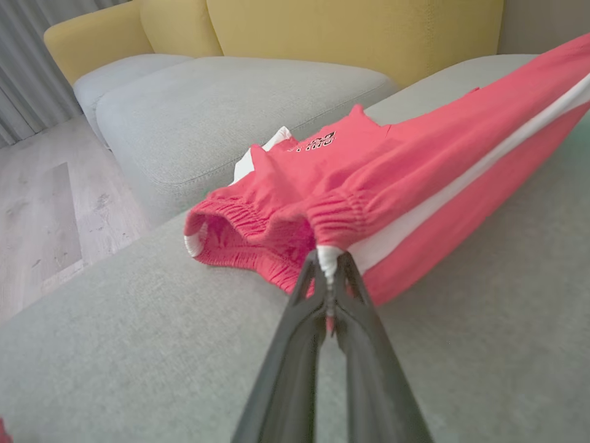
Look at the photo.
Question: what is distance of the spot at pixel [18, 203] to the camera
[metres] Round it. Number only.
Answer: 1.57

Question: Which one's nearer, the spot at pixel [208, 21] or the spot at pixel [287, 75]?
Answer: spot at pixel [287, 75]

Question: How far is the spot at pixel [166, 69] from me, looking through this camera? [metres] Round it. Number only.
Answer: 1.22

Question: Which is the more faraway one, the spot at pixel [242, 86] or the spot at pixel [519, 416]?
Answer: spot at pixel [242, 86]

